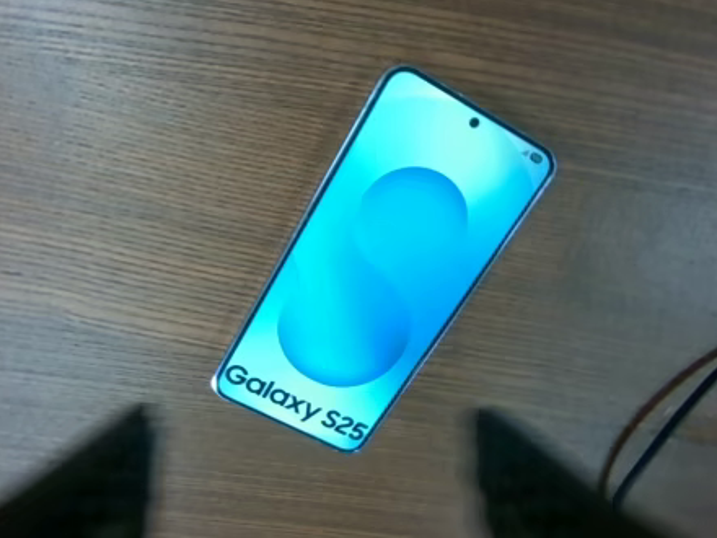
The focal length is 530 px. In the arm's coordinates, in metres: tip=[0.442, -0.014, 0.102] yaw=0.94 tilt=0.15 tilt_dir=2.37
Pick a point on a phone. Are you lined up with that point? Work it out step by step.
Phone: at (437, 180)
Going straight down, the gripper lands at: (316, 246)
Error right in the picture ≈ 0.045 m
Error up in the picture ≈ 0.025 m
Picture right, in the arm's axes = (cos(yaw), sin(yaw)) = (cos(0.94), sin(0.94)) = (0.590, 0.808)
Picture up, in the arm's axes = (-sin(yaw), cos(yaw)) = (-0.808, 0.590)
Move = error right · picture right + error up · picture up = 0.045 · (0.590, 0.808) + 0.025 · (-0.808, 0.590) = (0.006, 0.051) m
Goal = tip + move = (0.442, -0.014) + (0.006, 0.051) = (0.448, 0.037) m
Length of the move = √(0.006² + 0.051²) = 0.051 m
Lined up (within 0.02 m)? 0.051 ≥ 0.02, so no
